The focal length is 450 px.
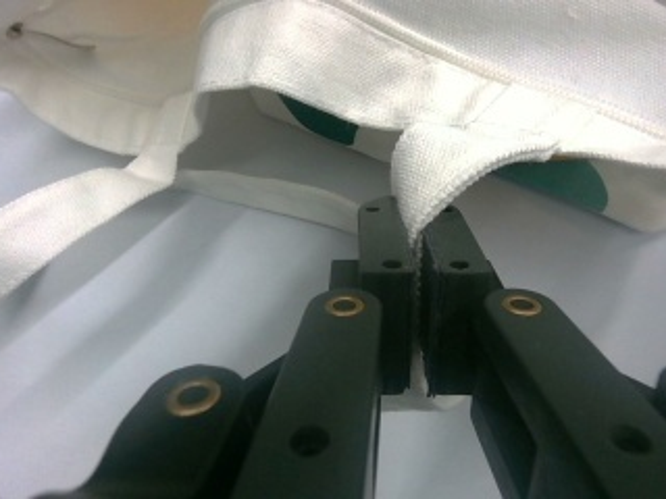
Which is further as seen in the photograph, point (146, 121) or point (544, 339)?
point (146, 121)

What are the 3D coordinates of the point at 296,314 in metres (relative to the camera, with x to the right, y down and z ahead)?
(-0.015, 0.029, 0.200)

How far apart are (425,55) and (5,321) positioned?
0.196m

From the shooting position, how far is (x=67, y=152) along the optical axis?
24.5cm

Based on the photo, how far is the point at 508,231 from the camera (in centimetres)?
22.4

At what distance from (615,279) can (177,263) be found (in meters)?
0.209

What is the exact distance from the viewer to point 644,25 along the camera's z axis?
0.369 feet

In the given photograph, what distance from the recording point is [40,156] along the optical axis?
0.244 m

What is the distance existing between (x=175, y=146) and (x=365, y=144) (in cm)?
9.1

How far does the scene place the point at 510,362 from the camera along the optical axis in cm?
6.4

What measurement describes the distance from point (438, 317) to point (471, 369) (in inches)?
0.46

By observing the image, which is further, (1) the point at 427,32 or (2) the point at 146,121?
(2) the point at 146,121

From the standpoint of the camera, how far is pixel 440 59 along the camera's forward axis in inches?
5.15

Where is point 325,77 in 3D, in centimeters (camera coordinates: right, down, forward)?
(-0.2, -5.3, 14.0)

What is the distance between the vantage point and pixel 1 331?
0.196 meters

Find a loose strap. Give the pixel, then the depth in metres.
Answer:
(48, 235), 0.179 metres

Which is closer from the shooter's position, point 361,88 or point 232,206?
point 361,88

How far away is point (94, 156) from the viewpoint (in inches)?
9.55
